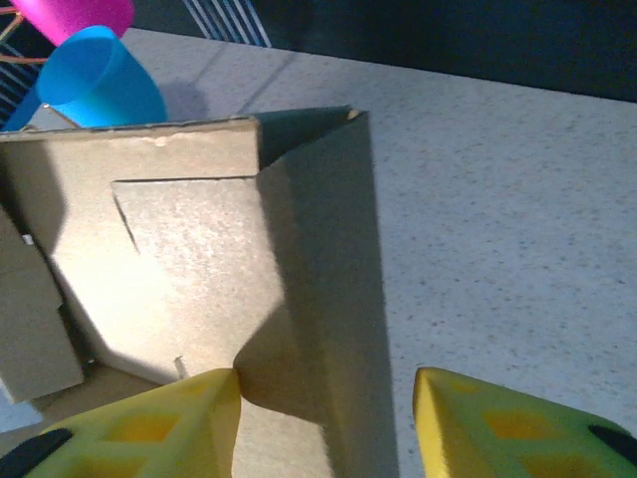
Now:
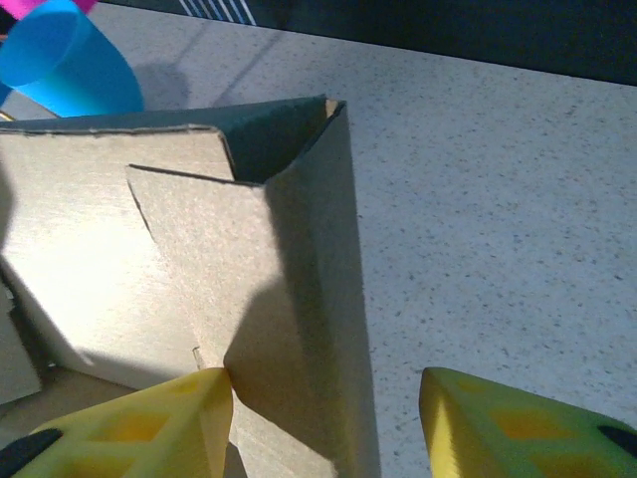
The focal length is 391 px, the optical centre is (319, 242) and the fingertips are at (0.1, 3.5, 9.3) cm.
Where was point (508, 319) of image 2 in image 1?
[515, 321]
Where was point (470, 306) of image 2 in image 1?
[479, 309]
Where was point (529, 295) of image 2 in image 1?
[535, 298]
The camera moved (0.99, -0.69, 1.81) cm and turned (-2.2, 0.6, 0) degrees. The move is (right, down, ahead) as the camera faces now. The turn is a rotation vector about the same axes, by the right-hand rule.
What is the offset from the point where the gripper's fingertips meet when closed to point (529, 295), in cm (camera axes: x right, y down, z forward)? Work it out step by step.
Match in image 1: (535, 298)
Lens distortion: small, but the parallax is too slight for a reliable depth
Estimated depth ≈ 29.1 cm
Right of the camera = (x - centre x) · depth / focal length = (529 - 319) · 29.1 / 391 = 15.6 cm
Down from the camera = (y - centre y) · depth / focal length = (295 - 242) · 29.1 / 391 = 3.9 cm
From the fingertips = (right, down, depth) - fingertips = (15.6, 3.9, 29.1) - (0.1, 3.5, 9.3) = (15.5, 0.4, 19.8) cm
Would closing now pinch that exact spot? no
